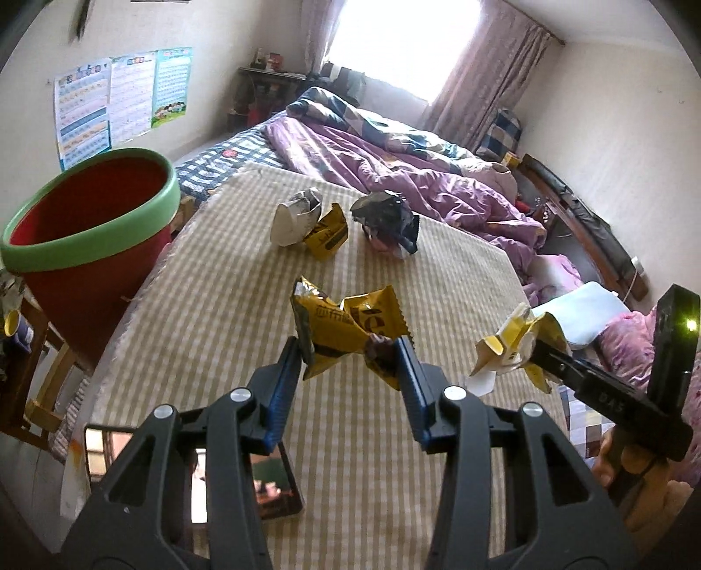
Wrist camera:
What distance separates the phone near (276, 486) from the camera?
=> 13.3 centimeters
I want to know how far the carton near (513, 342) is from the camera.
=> 15.9 centimeters
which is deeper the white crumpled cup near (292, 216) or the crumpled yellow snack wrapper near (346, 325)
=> The white crumpled cup
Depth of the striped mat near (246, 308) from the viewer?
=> 22.9 centimeters
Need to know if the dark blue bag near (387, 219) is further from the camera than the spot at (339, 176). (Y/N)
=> N
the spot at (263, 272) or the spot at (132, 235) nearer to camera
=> The spot at (132, 235)
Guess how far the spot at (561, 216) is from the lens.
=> 136.1 centimeters
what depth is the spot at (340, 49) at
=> 202.6 centimeters
